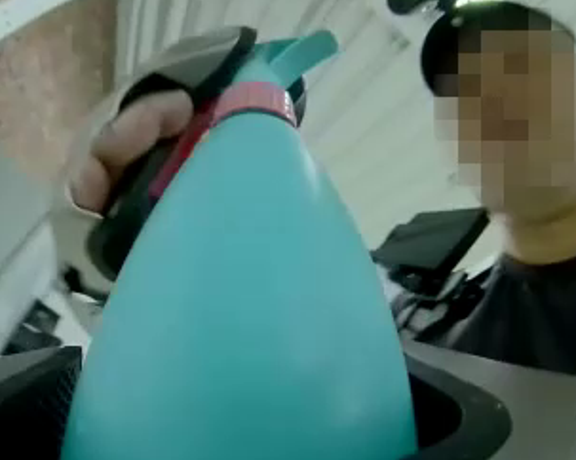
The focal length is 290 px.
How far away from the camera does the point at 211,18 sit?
4.943 feet

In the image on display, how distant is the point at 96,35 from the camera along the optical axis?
1.17 metres

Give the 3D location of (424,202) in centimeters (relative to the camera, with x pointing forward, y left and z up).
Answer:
(222.0, -106.6, 19.8)

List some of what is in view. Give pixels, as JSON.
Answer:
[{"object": "bottle", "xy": [248, 400]}]

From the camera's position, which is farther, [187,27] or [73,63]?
[187,27]

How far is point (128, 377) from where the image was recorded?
0.06 m

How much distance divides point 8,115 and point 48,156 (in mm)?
555

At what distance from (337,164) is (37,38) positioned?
6.797 ft

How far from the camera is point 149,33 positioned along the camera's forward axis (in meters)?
1.27

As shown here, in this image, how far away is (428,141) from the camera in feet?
5.84

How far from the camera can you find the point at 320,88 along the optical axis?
5.687 ft

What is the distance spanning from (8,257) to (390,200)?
2.46 meters

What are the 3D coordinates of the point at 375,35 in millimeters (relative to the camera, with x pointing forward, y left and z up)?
(1355, -510, 1013)

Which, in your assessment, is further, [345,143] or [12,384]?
[345,143]

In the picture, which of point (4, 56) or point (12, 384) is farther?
point (4, 56)

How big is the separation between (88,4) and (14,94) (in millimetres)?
608

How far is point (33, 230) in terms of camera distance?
823mm

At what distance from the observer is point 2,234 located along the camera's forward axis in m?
0.75
